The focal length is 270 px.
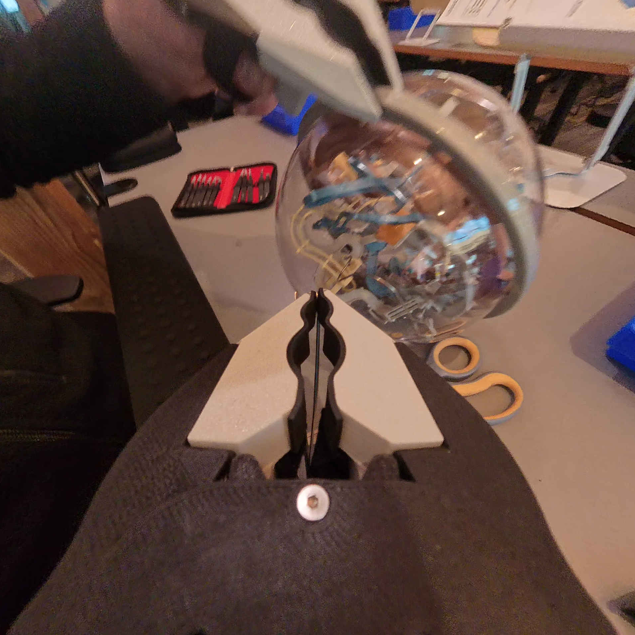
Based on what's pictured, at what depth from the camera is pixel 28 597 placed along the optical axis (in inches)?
6.80

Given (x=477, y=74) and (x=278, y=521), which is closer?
(x=278, y=521)

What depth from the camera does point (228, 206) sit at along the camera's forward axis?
18.34 inches

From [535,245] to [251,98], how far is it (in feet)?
0.598

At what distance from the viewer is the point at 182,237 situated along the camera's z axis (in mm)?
434

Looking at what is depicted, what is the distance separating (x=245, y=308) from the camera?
32.7 cm

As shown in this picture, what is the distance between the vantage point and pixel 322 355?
278mm

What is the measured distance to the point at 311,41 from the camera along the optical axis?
121 mm

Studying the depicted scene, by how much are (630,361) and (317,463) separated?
0.281m

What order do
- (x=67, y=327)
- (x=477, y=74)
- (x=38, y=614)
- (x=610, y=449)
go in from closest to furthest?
(x=38, y=614) < (x=610, y=449) < (x=67, y=327) < (x=477, y=74)

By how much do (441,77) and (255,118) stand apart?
31.45 inches

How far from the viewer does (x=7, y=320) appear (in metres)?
0.203

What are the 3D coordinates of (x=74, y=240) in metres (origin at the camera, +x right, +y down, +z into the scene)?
(-0.646, -0.204, 0.712)

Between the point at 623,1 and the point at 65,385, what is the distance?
69.0 centimetres

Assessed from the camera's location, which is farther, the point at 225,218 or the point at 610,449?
the point at 225,218

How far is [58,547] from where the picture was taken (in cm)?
18.5

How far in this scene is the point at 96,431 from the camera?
217mm

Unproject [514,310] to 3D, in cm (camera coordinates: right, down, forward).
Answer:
(21.3, -0.7, 29.1)

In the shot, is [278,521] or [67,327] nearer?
[278,521]

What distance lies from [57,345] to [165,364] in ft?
0.272

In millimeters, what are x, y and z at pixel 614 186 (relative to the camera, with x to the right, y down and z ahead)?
(451, -199, 409)

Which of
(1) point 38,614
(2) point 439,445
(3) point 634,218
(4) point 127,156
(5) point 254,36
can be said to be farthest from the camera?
(4) point 127,156

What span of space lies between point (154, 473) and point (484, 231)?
167 millimetres
